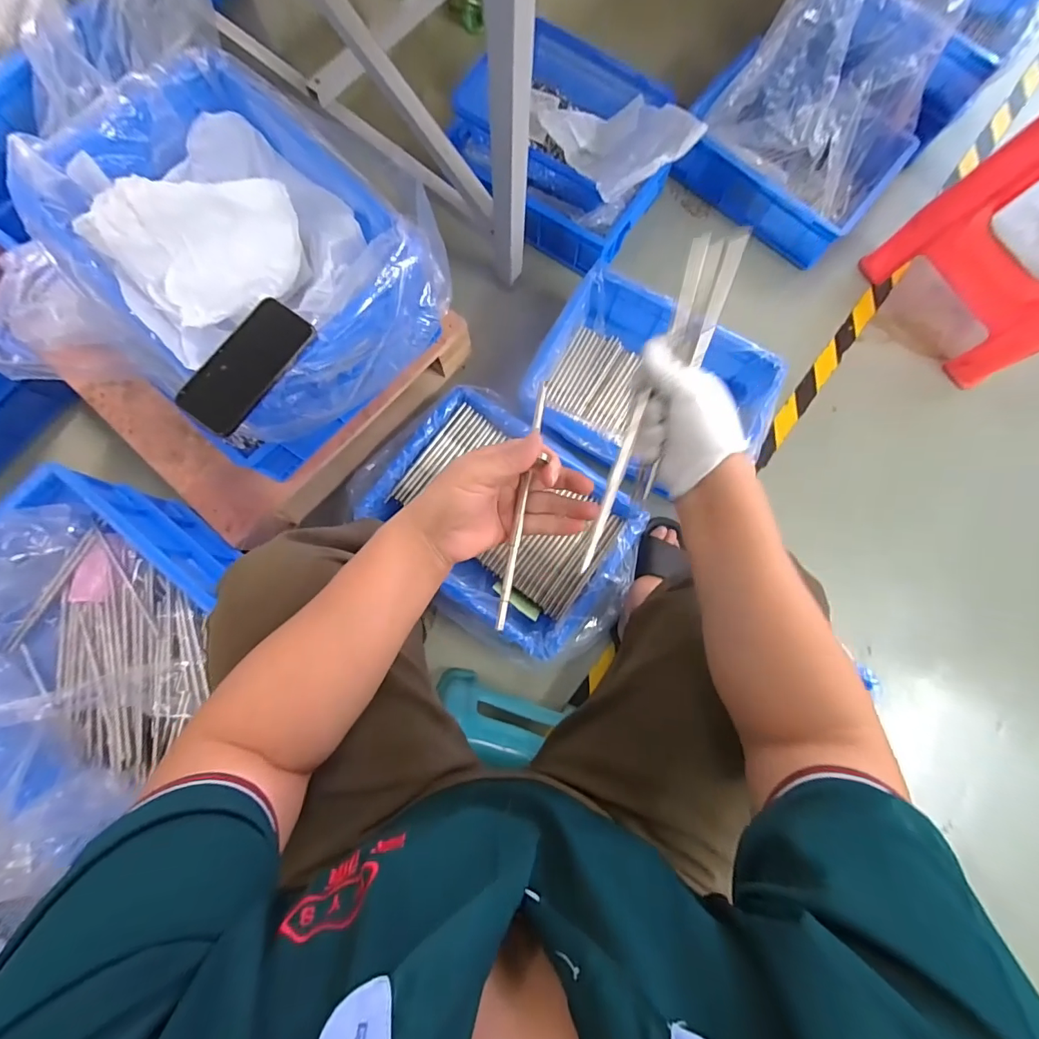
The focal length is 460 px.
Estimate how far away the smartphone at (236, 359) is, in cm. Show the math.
Edges: (294, 312), (198, 422)
Actual size across the line of sight ≈ 16.5 cm
Apparent size = √((294 - 198)² + (422 - 312)²) = 146 px
Distance = focal length · actual size / apparent size = 460 · 16.5 / 146 = 52.0 cm
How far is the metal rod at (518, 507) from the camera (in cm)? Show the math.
Edges: (543, 385), (498, 632)
Actual size across the line of sight ≈ 20.8 cm
Apparent size = √((543 - 498)² + (632 - 385)²) = 251 px
Distance = focal length · actual size / apparent size = 460 · 20.8 / 251 = 38.1 cm
